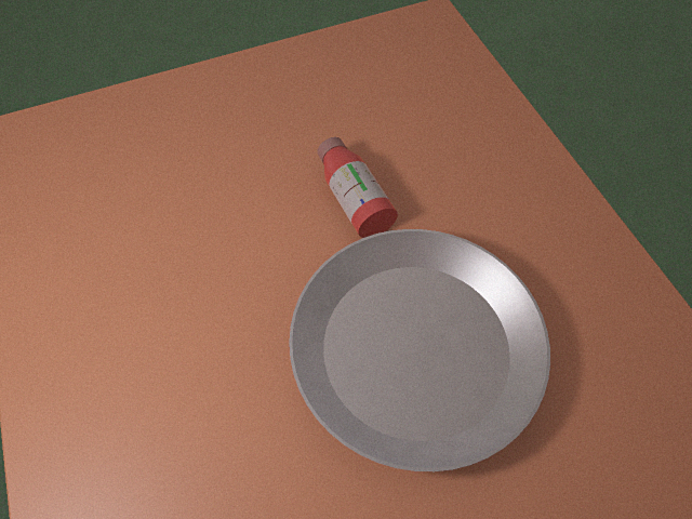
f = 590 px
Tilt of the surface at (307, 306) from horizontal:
44 deg
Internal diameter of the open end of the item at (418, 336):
21.8cm
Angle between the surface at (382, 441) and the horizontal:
40 deg
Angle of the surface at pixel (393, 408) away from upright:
90 deg
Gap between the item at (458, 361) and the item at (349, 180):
1.3cm
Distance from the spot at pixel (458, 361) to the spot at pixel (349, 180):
20.3cm
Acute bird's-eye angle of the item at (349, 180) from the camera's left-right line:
64 deg
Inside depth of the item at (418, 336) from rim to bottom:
2.3cm
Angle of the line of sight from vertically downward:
31 deg
